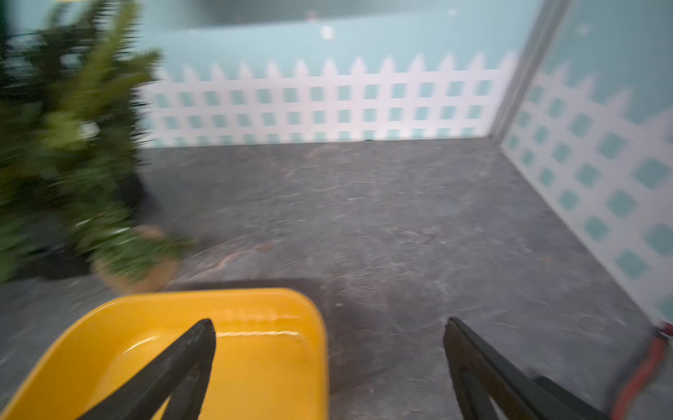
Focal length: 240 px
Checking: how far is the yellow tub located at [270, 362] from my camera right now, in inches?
9.8
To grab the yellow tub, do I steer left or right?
left
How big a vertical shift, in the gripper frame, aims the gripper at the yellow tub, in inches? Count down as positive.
6.5
